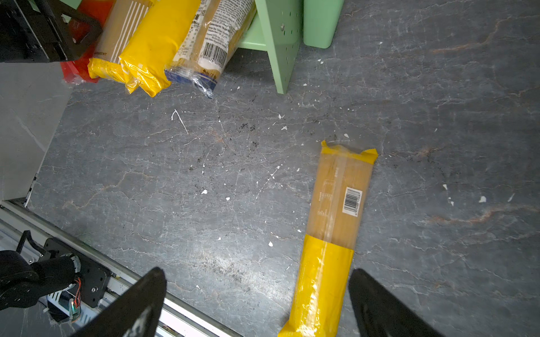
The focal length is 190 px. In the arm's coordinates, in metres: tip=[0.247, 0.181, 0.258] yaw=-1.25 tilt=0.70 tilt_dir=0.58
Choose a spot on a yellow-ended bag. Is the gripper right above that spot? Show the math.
Yellow-ended bag: pixel (158, 38)
Going straight down, the gripper lands at: (291, 231)
Error right in the picture ≈ -0.160 m
Error up in the picture ≈ 0.243 m
Picture right, in the arm's axes = (cos(yaw), sin(yaw)) = (cos(-1.25), sin(-1.25)) = (0.315, -0.949)
Picture up, in the arm's axes = (-sin(yaw), cos(yaw)) = (0.949, 0.315)
Move = error right × picture right + error up × picture up = -0.160 × (0.315, -0.949) + 0.243 × (0.949, 0.315) = (0.180, 0.228) m
Target = tip + move = (0.247, 0.181) + (0.180, 0.228) = (0.427, 0.409) m
Length of the move = √(0.180² + 0.228²) = 0.290 m
Lined up (within 0.02 m)? 0.290 ≥ 0.02, so no
